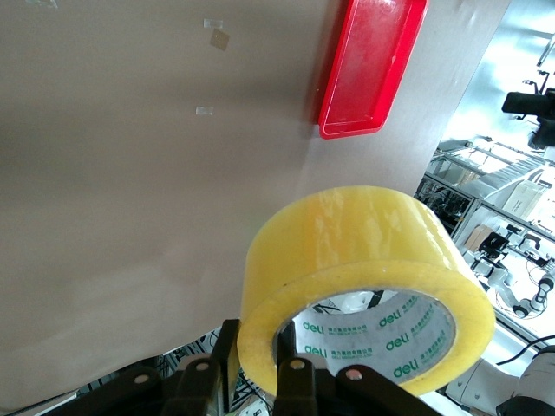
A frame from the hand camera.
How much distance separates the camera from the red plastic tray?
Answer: 762 mm.
